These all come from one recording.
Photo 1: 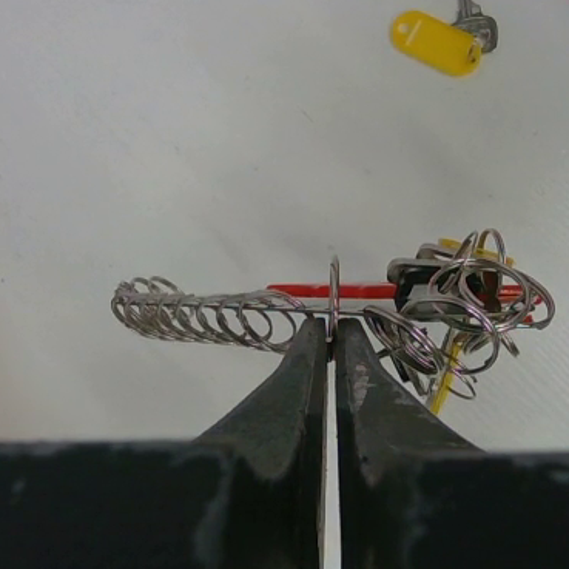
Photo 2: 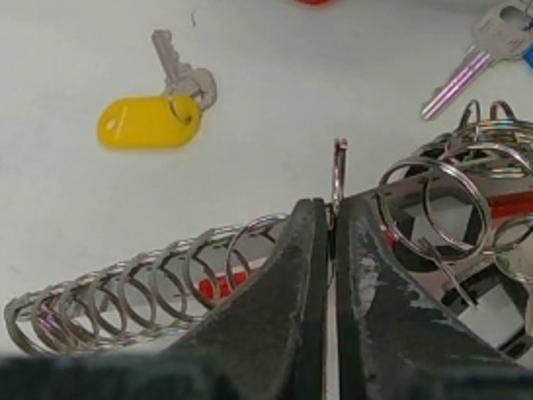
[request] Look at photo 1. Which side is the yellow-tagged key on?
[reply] right
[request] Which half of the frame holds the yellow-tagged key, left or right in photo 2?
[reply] left
